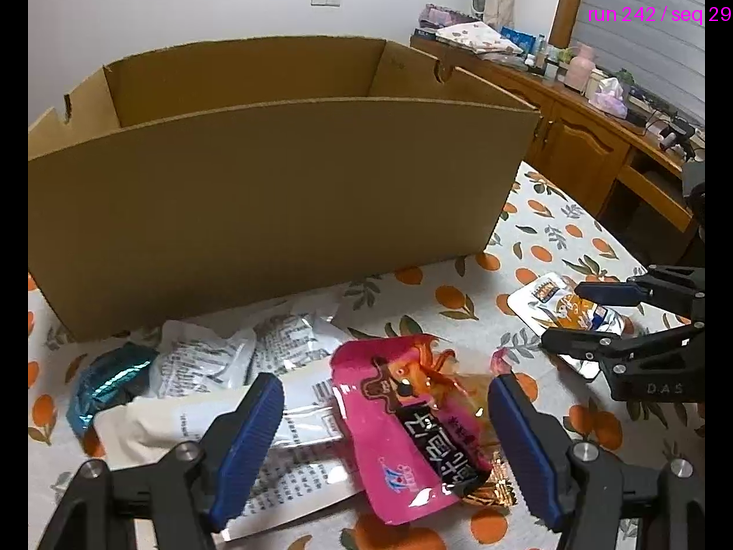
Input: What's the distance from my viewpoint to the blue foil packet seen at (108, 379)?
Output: 143 mm
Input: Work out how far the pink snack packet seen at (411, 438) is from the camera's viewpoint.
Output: 135 mm
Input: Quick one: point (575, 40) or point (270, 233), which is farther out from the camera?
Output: Point (575, 40)
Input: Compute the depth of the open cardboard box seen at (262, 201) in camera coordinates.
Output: 162 mm
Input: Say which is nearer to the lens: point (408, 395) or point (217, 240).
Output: Point (408, 395)
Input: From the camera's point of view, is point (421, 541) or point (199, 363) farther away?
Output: Point (199, 363)
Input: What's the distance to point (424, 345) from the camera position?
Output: 153 mm
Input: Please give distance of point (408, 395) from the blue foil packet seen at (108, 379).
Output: 151 mm
